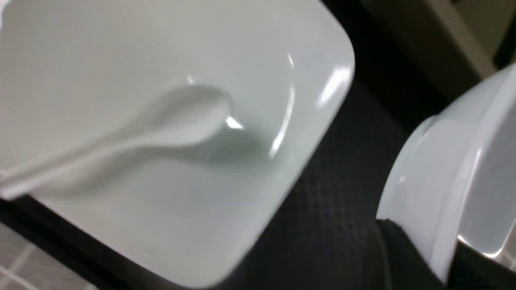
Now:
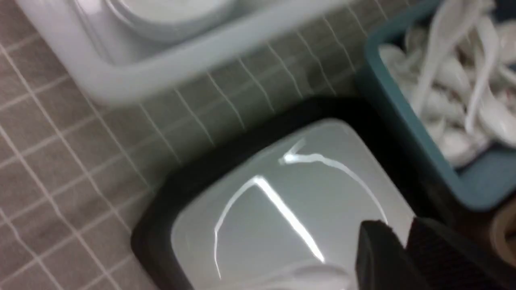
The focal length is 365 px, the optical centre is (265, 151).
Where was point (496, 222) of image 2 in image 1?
out of view
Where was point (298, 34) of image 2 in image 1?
out of view
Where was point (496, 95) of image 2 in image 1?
out of view
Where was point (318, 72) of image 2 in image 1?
out of view
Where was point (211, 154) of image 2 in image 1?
out of view
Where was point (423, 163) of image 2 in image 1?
out of view
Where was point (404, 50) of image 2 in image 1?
out of view
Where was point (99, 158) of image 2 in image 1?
out of view
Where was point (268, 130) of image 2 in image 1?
out of view
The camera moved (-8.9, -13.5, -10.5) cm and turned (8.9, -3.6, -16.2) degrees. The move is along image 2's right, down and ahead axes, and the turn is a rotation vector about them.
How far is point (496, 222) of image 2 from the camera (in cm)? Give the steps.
Same point in image 1: out of view, so can't triangulate
Estimated depth: about 37.0 cm
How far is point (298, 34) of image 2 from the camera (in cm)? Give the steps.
Same point in image 1: out of view, so can't triangulate
Estimated depth: about 42.3 cm
